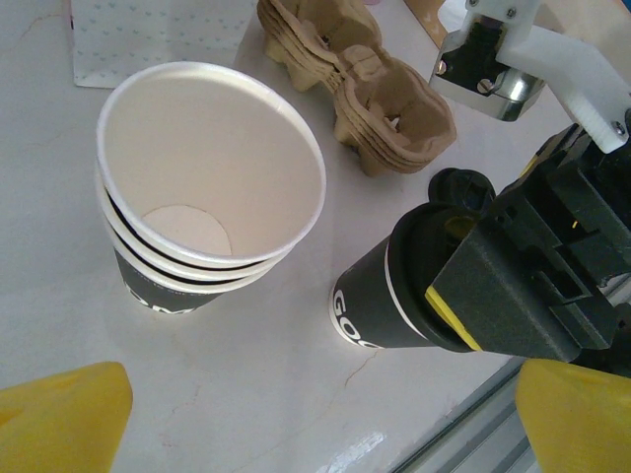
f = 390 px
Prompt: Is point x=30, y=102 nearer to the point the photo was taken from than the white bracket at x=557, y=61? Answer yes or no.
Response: No

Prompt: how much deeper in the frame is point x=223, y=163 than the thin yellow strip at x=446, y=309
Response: It's 42 mm farther away.

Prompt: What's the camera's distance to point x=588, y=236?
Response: The camera is 124 mm from point x=588, y=236.

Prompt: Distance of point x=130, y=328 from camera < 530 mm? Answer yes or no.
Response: Yes

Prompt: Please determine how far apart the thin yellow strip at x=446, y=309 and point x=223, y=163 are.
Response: 135 mm or so.

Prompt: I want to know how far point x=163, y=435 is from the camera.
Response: The camera is 224 mm from point x=163, y=435.

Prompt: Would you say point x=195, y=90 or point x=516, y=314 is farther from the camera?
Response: Point x=195, y=90 sits farther back.

